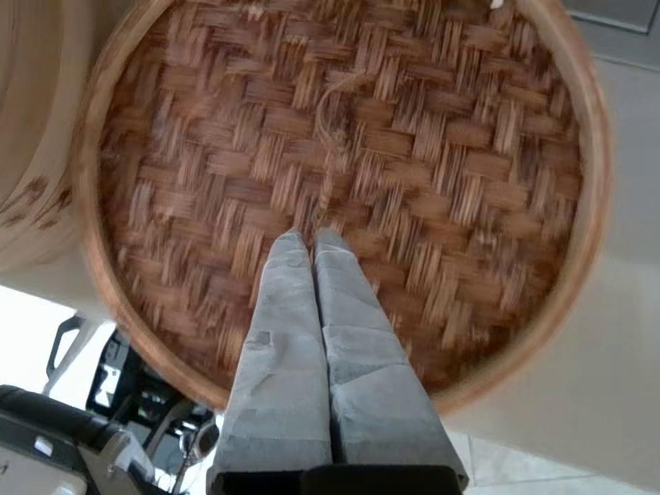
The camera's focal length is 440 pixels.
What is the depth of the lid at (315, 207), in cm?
22.8
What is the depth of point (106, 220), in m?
0.248
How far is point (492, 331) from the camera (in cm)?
22.5
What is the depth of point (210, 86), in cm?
23.3
